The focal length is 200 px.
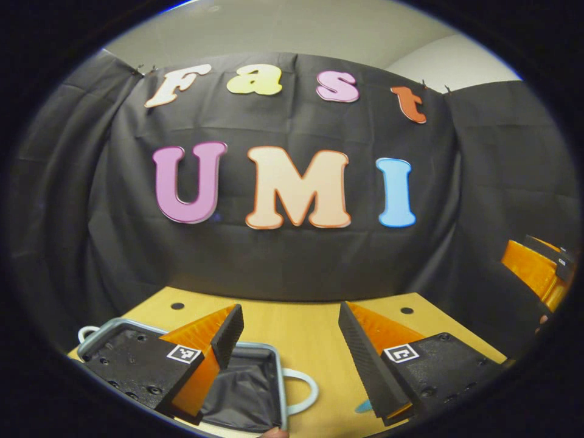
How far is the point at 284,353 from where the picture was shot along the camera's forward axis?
1.193 ft

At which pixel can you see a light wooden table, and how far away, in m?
(304,329), 0.471 m

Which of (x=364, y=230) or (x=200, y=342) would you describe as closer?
(x=200, y=342)

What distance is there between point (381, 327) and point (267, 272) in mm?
561

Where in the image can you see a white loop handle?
[301,392]

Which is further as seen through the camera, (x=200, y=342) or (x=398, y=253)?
(x=398, y=253)

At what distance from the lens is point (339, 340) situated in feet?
1.353

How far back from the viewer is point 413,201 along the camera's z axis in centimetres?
63.0

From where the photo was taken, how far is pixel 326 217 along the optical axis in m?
0.615

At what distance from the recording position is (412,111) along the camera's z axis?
633 millimetres

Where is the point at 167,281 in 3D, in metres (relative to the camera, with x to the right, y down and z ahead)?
(-0.490, 0.279, 0.616)

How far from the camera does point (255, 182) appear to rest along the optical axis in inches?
23.50

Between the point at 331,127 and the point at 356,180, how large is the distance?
0.763ft

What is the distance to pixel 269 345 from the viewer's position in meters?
0.319

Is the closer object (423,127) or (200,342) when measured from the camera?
(200,342)

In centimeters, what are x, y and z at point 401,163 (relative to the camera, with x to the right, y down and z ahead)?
(40.9, -23.9, 62.2)

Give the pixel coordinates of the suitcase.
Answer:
(252, 389)

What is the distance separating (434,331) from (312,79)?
3.603 feet

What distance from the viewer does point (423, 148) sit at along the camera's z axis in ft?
2.098

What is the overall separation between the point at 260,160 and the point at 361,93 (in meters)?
0.544
